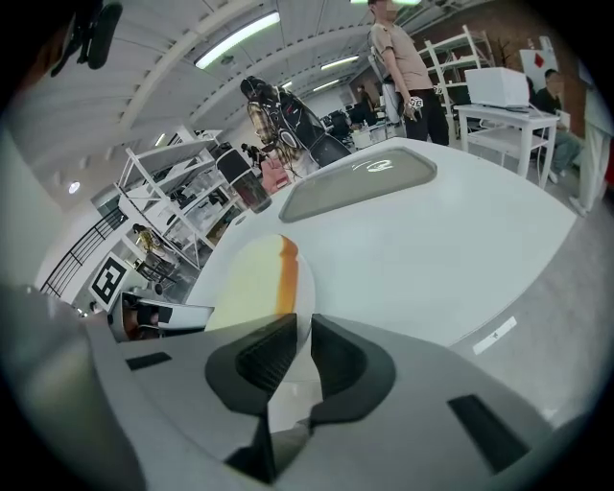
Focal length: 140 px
### Quick one: depth of the surface at (286,188)? In inches, please. Tell me briefly.
About 22.3 in from the camera.

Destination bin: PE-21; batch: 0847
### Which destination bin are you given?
PE-21

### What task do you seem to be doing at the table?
Probably picking up the pale yellow item

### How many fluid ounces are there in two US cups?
Two US cups are 16 US fluid ounces.

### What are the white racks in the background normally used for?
They are normally used for storing things on their shelves.

### Please tell me the depth of the dark cup at (254,193) as seen from the camera. In inches, please. Answer in a sentence.
The camera is 18.3 in from the dark cup at (254,193).

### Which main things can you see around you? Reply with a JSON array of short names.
["white table", "grey tray", "pale yellow item with an orange-brown edge", "dark cylindrical container", "white shelves", "people", "ceiling lights", "black-and-white square marker"]

